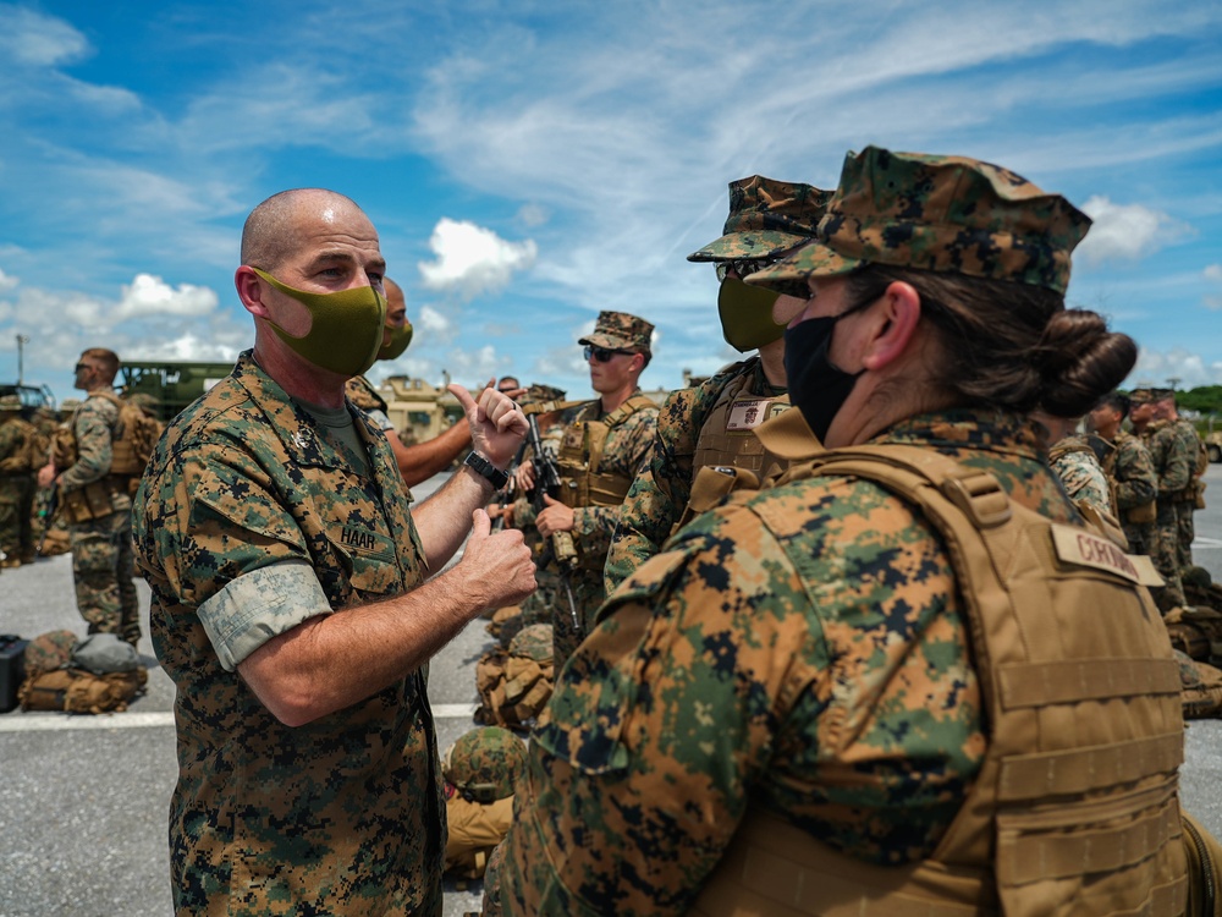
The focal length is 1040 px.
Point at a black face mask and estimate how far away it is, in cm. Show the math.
Pixel: (816, 372)
Edges: (813, 318), (821, 441)
Apparent span = sqrt((821 - 813)^2 + (441 - 318)^2) = 123 px
Real span ≈ 10.9 cm
Depth = focal length * real span / apparent span = 1040 * 10.9 / 123 = 92.2 cm
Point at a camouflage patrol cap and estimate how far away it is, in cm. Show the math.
Pixel: (940, 223)
Edges: (747, 279), (1089, 225)
Apparent span = sqrt((1089 - 747)^2 + (279 - 225)^2) = 346 px
Real span ≈ 28.4 cm
Depth = focal length * real span / apparent span = 1040 * 28.4 / 346 = 85.4 cm
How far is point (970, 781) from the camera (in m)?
0.770
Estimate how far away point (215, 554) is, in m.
1.030
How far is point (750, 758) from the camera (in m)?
0.777
